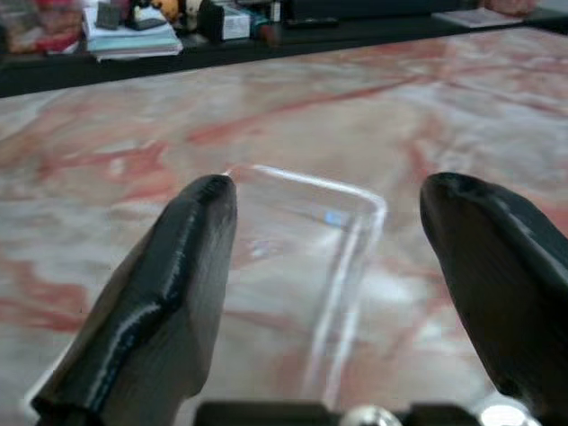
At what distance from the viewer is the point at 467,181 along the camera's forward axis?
0.085 m

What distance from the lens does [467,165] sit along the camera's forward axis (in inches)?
11.60

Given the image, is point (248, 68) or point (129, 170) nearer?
point (129, 170)

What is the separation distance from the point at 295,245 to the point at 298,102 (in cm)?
21.4

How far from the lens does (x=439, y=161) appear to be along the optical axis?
29.8 centimetres

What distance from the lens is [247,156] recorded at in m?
0.298

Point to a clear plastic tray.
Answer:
(306, 257)

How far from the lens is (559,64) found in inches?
19.90

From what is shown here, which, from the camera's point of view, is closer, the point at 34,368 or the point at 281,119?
the point at 34,368

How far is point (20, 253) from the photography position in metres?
0.211

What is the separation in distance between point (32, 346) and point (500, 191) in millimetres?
197

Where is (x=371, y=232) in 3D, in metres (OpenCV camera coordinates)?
(0.055, 0.012, 0.231)

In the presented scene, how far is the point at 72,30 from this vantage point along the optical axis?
1049mm

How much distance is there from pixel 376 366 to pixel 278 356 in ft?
0.145

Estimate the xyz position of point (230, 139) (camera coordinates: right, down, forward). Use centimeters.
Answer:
(-4.8, -6.4, 32.0)

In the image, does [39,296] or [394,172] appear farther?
[394,172]

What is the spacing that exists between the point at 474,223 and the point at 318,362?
0.114 metres

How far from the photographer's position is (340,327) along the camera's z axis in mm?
179
